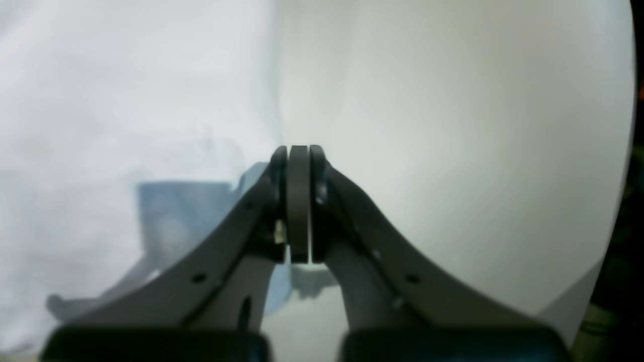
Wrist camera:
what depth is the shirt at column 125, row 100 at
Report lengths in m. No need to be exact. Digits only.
0.18
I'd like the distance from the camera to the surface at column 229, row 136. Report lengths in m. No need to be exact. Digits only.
0.20
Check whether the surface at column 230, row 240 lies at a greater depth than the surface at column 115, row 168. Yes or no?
no
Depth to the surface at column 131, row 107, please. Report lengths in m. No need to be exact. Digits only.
0.18
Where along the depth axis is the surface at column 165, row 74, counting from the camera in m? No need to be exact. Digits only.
0.19
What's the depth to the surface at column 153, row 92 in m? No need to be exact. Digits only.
0.19
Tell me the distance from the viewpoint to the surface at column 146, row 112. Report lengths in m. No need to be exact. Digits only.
0.19
